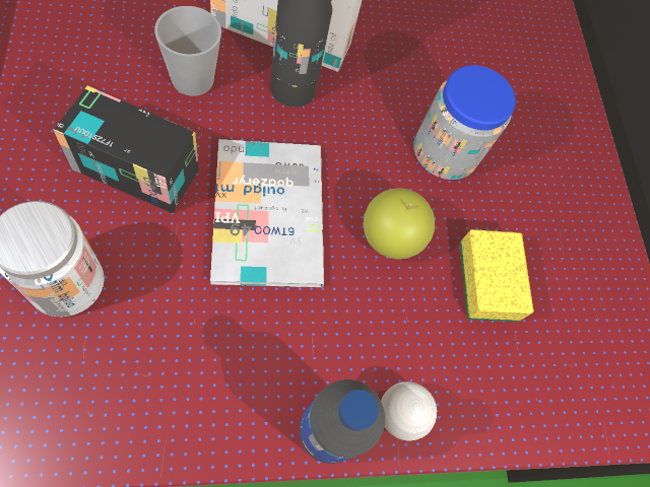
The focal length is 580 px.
The distance between the lens and the surface at (365, 32) is eighty-one centimetres.
The z-distance from the camera to the bottle at (342, 422) is forty-six centimetres.
Seen from the camera, the book at (268, 215) lies at a depth of sixty-seven centimetres.
Comparing the cup at (189, 39) with the jar at (49, 259), the nearer to the camera is the jar.
